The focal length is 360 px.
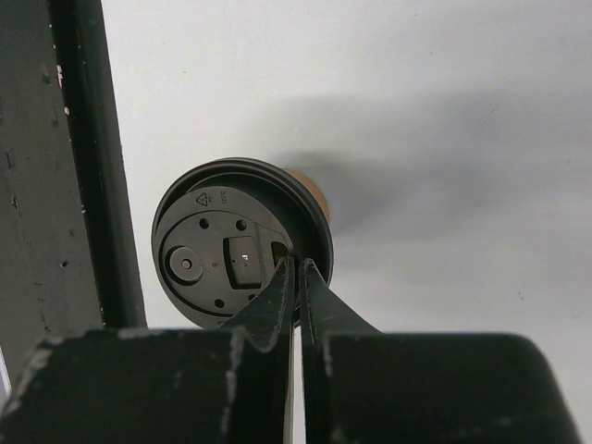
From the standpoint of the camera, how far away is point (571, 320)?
236 mm

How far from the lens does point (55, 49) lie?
10.29 inches

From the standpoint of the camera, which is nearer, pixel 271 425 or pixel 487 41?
pixel 271 425

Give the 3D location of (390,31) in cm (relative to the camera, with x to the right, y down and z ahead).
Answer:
(5.5, -11.6, 21.6)

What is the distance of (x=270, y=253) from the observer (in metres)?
0.156

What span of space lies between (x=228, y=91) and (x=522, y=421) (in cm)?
25.0

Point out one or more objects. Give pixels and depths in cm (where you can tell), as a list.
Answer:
- small tan kraft cup (309, 185)
- round black lid (217, 254): 16.3 cm

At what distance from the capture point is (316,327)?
80mm

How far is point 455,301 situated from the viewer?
0.814 ft

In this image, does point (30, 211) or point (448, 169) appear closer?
point (448, 169)

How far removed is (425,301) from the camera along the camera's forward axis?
0.829ft

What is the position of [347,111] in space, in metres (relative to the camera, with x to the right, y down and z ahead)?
(0.030, -0.073, 0.233)

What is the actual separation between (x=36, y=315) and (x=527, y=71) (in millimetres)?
426

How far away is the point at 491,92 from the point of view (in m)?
0.213

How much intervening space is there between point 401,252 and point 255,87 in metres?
0.149

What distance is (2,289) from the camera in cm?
32.6

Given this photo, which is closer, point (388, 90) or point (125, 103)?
point (388, 90)

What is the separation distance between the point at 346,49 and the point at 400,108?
0.050m
